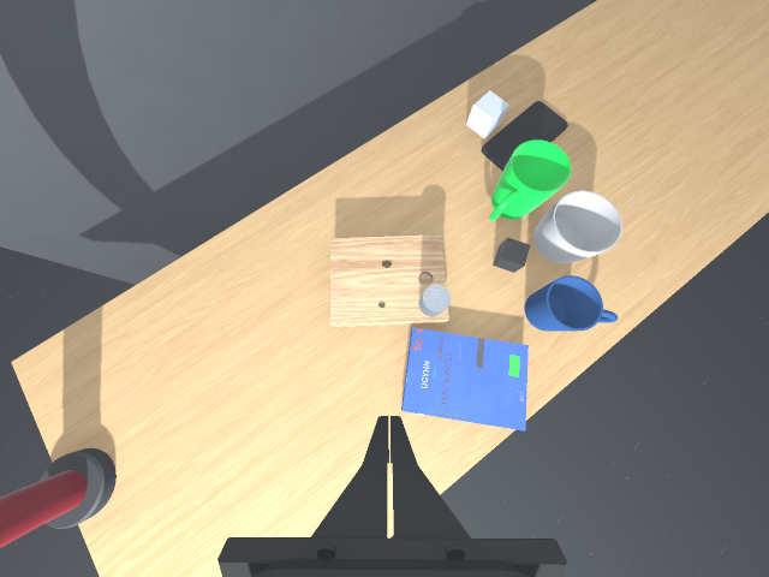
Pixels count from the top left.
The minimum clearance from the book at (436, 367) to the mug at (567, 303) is 0.035 m.
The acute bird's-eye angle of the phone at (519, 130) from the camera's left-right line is 42 degrees.
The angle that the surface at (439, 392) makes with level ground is 0 degrees.
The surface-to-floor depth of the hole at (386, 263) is 0.028 m.
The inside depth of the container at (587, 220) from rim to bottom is 0.067 m.
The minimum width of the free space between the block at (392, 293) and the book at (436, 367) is 0.008 m.
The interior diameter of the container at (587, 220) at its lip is 0.093 m.
